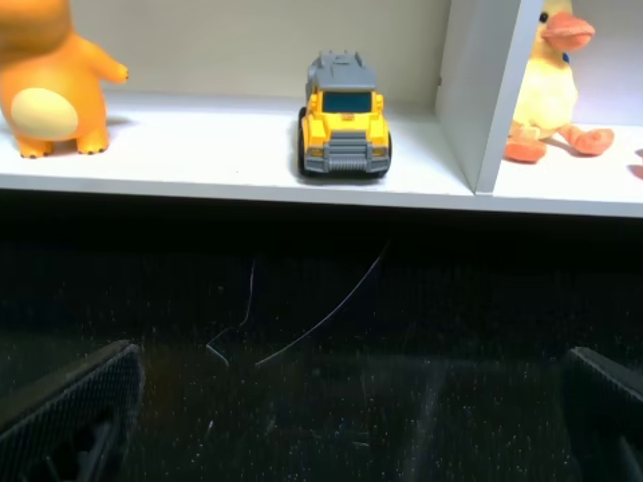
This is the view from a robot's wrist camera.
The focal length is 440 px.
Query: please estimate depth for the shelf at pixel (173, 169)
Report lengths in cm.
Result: 31.2
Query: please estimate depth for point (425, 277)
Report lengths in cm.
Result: 36.6
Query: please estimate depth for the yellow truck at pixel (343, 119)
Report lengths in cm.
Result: 27.2
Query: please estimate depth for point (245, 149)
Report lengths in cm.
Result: 34.5
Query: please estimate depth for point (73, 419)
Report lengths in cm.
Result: 7.5
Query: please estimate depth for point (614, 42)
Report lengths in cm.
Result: 38.4
